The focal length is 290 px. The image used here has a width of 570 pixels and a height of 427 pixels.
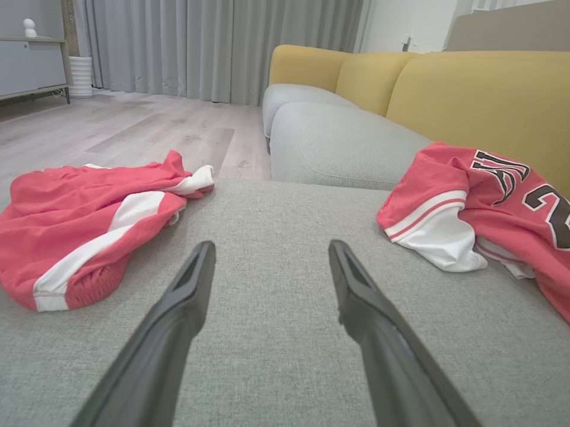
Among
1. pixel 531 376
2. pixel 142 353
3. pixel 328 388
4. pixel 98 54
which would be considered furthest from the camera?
pixel 98 54

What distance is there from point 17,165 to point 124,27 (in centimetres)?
264.3

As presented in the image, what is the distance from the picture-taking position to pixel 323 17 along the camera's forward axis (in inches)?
127.86

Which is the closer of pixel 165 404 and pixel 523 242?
pixel 165 404

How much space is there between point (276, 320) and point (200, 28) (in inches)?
147.46

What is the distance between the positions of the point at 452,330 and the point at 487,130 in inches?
36.54

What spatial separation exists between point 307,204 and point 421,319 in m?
0.197

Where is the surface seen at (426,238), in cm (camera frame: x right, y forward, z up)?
(14.0, 29.2, -2.5)

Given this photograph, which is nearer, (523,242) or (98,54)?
(523,242)

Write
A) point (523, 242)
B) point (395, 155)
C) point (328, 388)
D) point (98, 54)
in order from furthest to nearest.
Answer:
point (98, 54), point (395, 155), point (523, 242), point (328, 388)

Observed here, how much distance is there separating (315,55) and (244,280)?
2796mm

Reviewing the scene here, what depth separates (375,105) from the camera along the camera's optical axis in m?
1.772

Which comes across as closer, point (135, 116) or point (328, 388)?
point (328, 388)

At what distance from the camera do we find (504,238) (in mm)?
282

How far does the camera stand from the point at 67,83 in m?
2.362

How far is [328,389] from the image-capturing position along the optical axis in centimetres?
16.9

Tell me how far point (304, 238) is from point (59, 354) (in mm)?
217

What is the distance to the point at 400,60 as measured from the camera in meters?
1.618

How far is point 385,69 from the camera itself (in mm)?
1730

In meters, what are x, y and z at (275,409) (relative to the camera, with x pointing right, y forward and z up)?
(-0.005, 0.155, -0.110)

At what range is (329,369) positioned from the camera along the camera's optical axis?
17.9cm

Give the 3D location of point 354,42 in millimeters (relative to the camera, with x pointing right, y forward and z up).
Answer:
(784, 3390, 1947)

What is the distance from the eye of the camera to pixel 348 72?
239.0 cm
